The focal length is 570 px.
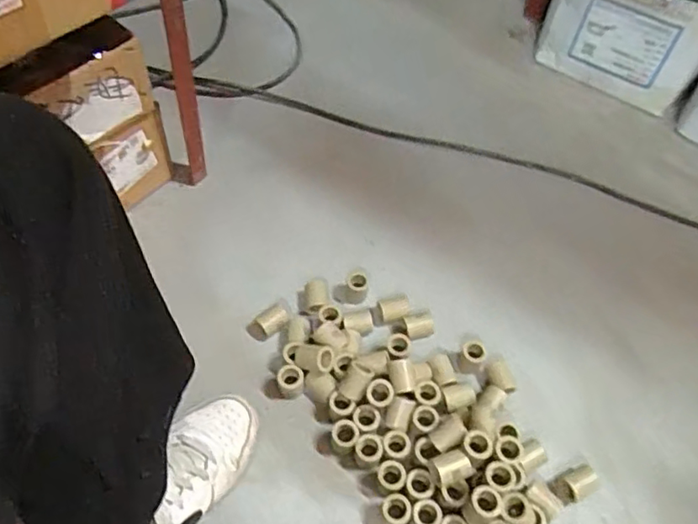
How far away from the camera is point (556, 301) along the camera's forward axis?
74.5 cm

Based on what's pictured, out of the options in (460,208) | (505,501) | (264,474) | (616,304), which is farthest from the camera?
(460,208)

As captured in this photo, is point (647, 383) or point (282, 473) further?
point (647, 383)

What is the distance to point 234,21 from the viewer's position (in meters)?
1.001

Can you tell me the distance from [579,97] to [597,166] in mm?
124

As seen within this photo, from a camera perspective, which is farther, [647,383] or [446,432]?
[647,383]

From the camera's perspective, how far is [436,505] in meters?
0.561

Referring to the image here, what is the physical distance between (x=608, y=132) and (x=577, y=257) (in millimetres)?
332

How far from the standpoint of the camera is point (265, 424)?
0.625 meters

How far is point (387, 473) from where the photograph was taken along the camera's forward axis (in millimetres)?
582

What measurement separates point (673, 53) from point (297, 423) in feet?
2.501

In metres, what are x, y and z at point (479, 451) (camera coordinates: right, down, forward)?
(0.130, 0.188, 0.571)

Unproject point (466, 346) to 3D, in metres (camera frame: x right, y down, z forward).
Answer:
(0.138, 0.100, 0.674)

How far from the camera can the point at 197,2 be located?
1.066m

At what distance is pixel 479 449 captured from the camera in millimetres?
571

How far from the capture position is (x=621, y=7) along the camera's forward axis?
2.818 ft

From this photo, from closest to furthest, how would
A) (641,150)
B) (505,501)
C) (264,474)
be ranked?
(505,501)
(264,474)
(641,150)

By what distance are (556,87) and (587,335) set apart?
0.494 meters

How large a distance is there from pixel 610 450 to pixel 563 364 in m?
0.111

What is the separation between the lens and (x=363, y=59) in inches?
38.45

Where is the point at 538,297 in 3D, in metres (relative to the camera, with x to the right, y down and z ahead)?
(0.247, 0.046, 0.748)

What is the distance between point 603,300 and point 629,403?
0.143m

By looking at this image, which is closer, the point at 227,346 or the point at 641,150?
the point at 227,346
